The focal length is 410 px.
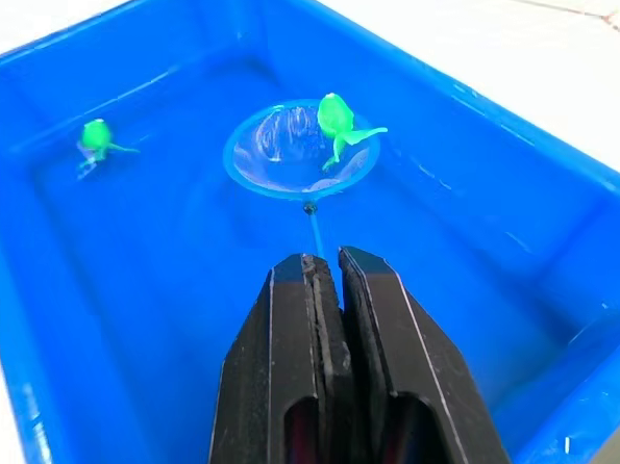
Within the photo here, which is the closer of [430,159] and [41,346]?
[41,346]

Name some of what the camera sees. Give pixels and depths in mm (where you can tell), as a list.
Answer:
- green fish [332, 117]: 173 mm
- net [298, 149]

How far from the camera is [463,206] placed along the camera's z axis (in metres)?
0.19

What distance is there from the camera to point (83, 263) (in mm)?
206

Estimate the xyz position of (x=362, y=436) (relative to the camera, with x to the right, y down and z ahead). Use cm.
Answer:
(0.8, 3.2, 6.4)

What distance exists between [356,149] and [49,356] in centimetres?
13.8

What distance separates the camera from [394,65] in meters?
0.19

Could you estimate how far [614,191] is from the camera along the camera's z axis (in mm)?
132

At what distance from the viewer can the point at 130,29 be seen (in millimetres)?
242

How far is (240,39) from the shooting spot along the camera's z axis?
28.3 centimetres

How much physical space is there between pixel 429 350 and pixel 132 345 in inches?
6.08

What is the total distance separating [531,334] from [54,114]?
11.11 inches

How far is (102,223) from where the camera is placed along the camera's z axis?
0.728 feet

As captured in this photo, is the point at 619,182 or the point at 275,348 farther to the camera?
the point at 619,182

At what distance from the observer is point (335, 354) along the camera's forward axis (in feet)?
0.21

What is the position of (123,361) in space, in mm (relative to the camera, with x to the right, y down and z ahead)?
(-80, 56, 173)

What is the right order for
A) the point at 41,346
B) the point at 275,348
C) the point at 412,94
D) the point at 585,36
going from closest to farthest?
the point at 275,348, the point at 41,346, the point at 412,94, the point at 585,36

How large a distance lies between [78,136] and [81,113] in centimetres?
1.5
